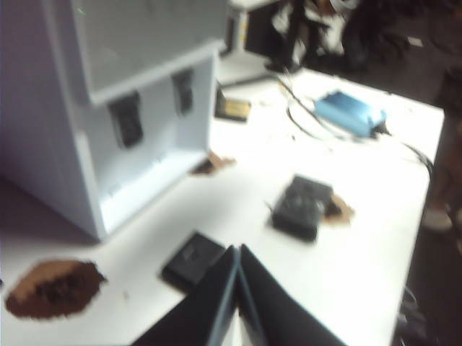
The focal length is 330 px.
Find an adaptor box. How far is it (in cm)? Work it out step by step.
Position in the image: (193, 262)
Endpoints: (172, 285), (210, 239)
Apparent size = √((210 - 172)² + (285 - 239)²) = 60 px
Actual size ≈ 7.1 cm
Distance = focal length × actual size / apparent size = 330 × 7.1 / 60 = 39.0 cm
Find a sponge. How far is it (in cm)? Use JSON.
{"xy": [303, 206], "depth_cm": 49.0}
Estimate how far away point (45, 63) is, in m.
0.273
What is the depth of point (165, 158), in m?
0.553
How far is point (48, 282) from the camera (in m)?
0.393
